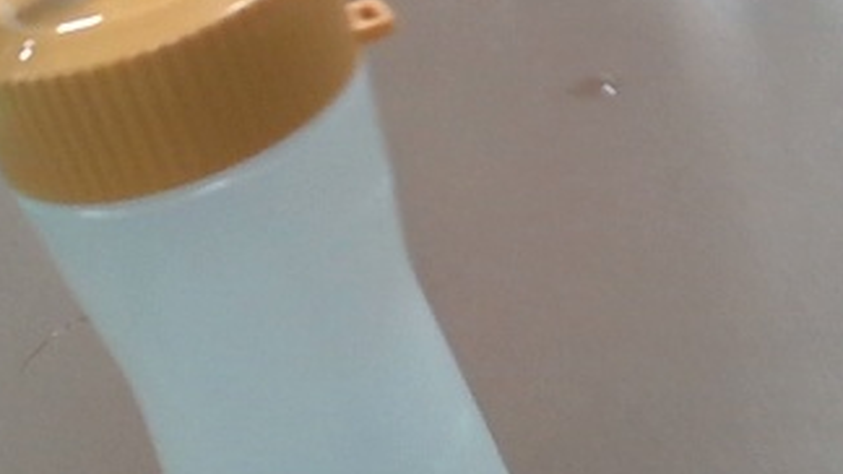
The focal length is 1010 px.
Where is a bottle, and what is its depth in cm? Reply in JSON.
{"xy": [165, 82], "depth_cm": 11.4}
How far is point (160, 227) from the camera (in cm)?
12.4
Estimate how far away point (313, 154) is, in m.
0.129
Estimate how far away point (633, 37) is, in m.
0.425
